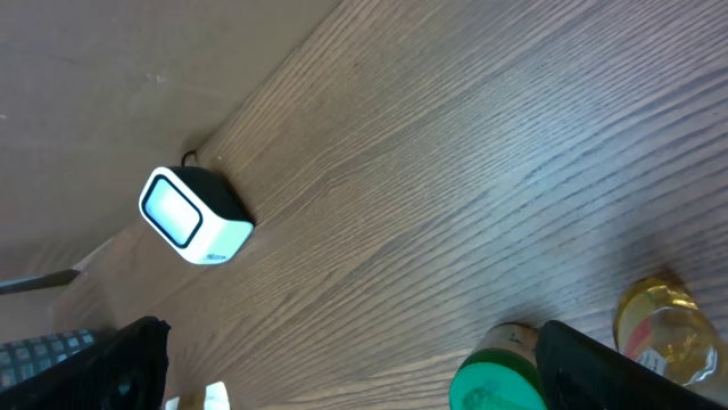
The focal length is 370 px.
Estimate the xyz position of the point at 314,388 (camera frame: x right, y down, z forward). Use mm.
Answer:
(-55, 222, 441)

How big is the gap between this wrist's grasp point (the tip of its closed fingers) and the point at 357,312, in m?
0.318

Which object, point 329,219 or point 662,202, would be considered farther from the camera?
point 329,219

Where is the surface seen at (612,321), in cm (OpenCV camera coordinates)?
(18.9, 8.9, 27.4)

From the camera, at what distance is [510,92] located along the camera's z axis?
0.307m

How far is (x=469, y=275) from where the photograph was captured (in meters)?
0.333

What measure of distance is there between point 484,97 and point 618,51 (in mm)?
98

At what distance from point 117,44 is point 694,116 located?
0.463 metres

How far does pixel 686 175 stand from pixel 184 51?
44.0 cm

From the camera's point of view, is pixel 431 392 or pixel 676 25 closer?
pixel 676 25

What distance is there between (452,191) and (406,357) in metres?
0.173

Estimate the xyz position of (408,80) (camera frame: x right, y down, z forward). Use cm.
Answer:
(4.7, -11.9, 35.7)

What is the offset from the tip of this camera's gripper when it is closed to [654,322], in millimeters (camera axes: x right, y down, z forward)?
(171, 34, 117)

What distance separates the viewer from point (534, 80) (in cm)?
29.7

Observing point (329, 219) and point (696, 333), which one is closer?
point (696, 333)

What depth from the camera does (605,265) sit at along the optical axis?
275mm

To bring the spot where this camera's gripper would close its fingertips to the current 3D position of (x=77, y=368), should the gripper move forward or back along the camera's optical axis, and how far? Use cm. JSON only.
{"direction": "back", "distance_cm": 2.9}

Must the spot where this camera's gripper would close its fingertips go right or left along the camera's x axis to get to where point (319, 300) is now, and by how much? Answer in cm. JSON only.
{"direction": "left", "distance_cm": 4.8}

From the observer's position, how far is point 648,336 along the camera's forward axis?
0.203m

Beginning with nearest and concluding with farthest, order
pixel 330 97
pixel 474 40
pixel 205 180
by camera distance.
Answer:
pixel 474 40
pixel 330 97
pixel 205 180

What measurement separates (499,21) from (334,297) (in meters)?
0.318

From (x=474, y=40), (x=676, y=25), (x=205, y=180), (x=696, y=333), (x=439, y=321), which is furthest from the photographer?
(x=205, y=180)

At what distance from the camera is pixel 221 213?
44.8 centimetres

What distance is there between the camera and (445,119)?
339mm

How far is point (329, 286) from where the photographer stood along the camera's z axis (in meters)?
0.421

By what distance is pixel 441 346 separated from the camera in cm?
35.0

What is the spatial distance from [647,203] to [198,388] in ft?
2.050
